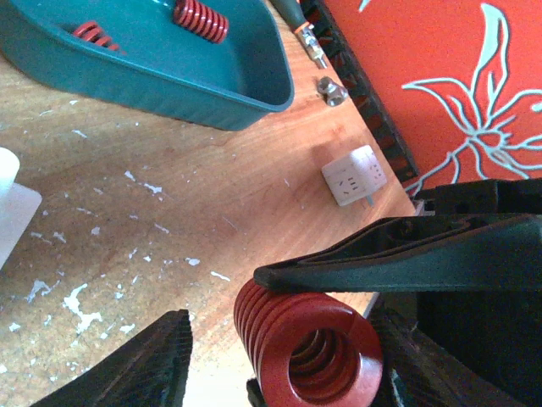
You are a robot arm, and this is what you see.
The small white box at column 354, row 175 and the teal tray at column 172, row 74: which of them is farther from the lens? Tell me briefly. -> Probably the small white box.
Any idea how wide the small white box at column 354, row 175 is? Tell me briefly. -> 7.1 cm or so.
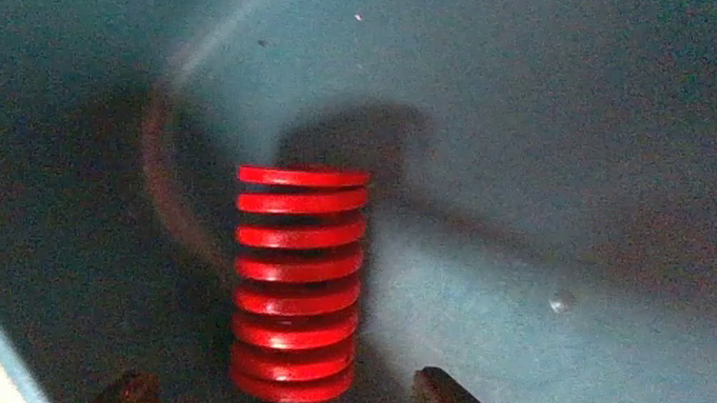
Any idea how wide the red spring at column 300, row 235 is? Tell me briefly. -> 2.7 cm or so.
